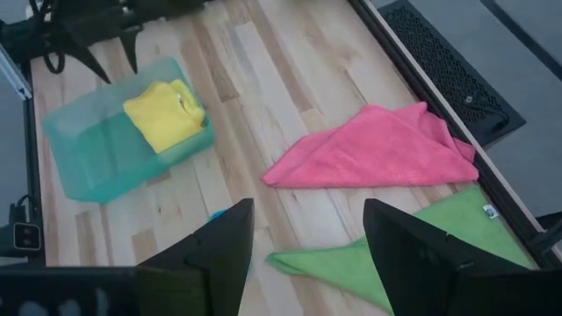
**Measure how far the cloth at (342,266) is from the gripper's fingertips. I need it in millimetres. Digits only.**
362

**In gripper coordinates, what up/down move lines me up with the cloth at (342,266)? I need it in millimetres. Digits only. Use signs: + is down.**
247

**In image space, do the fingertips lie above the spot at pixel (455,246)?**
Yes

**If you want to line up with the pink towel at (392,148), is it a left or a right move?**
right

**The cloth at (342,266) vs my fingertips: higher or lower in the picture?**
Lower

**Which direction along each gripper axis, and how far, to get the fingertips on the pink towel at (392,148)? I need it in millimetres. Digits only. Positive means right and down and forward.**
185, 103, 382

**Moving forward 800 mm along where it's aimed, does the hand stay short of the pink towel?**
No

